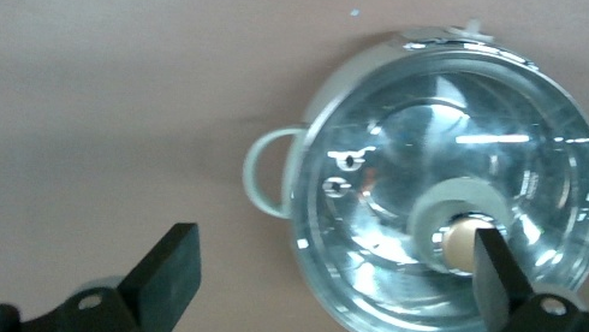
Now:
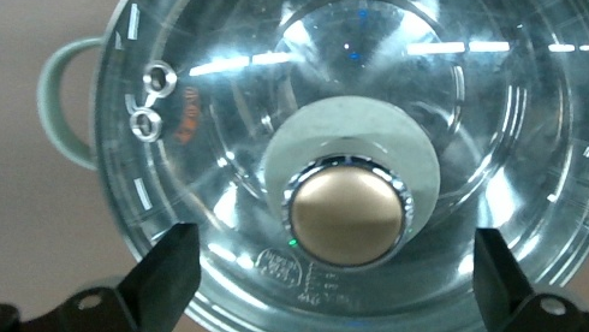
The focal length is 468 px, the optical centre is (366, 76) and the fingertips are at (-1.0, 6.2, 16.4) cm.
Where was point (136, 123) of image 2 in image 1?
[329, 186]
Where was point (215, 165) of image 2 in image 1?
[364, 211]
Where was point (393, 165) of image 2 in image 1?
[494, 217]
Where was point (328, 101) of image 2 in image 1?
[452, 180]
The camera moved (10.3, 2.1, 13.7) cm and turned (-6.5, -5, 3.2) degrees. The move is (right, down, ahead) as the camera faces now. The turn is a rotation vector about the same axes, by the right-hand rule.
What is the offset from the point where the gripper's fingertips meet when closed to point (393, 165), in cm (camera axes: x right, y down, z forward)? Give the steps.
Match in image 1: (494, 217)
Lens distortion: small
Without the rotation = (494, 217) rotated by (6.5, 5, -3.2) degrees = (541, 155)
Disparity in x = 541 − 393 = 148 px
Pixels from centre = 541 − 366 = 175 px
Depth = (focal length × move right − pixels from centre × move ahead) ÷ disparity = (468 × 10.3 − 175 × 13.7) ÷ 148 = (4820.4 − 2397.5) ÷ 148 = 2422.9 ÷ 148 = 16.4 cm
Right of the camera = (x − centre x) × depth ÷ focal length = (393 − 366) × 16.4 ÷ 468 = 0.9 cm
Down from the camera = (y − centre y) × depth ÷ focal length = (165 − 76) × 16.4 ÷ 468 = 3.1 cm
From the fingertips = (right, down, depth) − fingertips = (0.9, 3.1, 16.4) − (-1.0, 6.2, 16.4) = (1.9, -3.1, 0.0) cm
Between the fingers? no
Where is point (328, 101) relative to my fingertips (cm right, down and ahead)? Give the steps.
Match in image 1: (452, 180)
Lens distortion: small
Without the rotation = (452, 180) rotated by (6.5, 5, -3.2) degrees = (497, 121)
Disparity in x = 497 − 328 = 169 px
Pixels from centre = 497 − 366 = 131 px
Depth = (focal length × move right − pixels from centre × move ahead) ÷ disparity = (468 × 10.3 − 131 × 13.7) ÷ 169 = (4820.4 − 1794.7) ÷ 169 = 3025.7 ÷ 169 = 17.9 cm
Right of the camera = (x − centre x) × depth ÷ focal length = (328 − 366) × 17.9 ÷ 468 = -1.5 cm
Down from the camera = (y − centre y) × depth ÷ focal length = (101 − 76) × 17.9 ÷ 468 = 1.0 cm
From the fingertips = (right, down, depth) − fingertips = (-1.5, 1.0, 17.9) − (-1.0, 6.2, 16.4) = (-0.5, -5.2, 1.5) cm
Between the fingers? no
